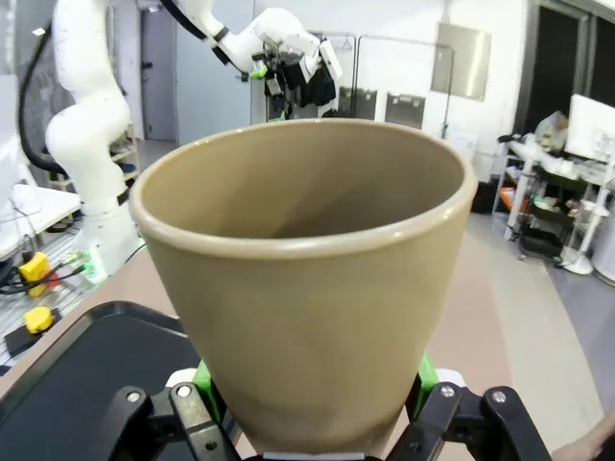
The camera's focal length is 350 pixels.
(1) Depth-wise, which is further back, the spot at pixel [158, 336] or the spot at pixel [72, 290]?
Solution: the spot at pixel [72, 290]
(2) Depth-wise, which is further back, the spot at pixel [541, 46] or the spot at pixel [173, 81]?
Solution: the spot at pixel [173, 81]
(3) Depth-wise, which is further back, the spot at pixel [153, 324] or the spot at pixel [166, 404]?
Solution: the spot at pixel [153, 324]
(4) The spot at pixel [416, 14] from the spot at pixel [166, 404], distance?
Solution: 3981 millimeters
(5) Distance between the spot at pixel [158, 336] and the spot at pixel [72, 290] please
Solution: 440 millimeters
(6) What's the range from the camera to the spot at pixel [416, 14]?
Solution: 3082 millimeters
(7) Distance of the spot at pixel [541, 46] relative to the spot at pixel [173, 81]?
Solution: 4510 millimeters
